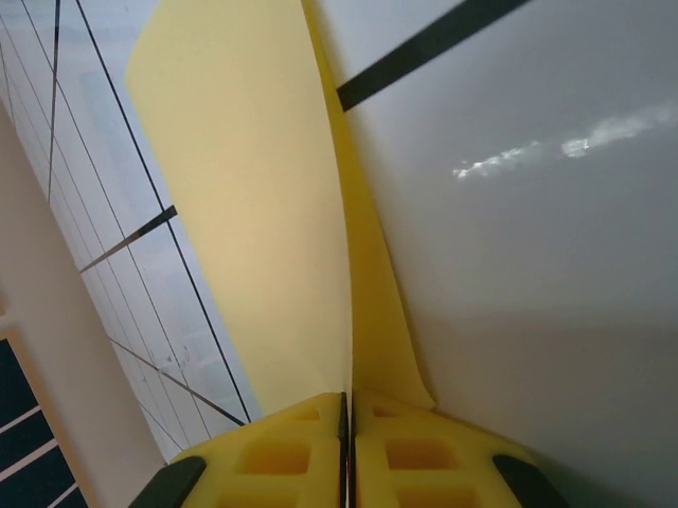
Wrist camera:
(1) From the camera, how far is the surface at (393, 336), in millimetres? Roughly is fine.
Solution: 77 millimetres.
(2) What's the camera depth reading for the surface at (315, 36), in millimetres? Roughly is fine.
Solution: 66 millimetres.
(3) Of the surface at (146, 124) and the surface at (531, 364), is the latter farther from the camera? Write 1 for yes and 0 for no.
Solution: 0
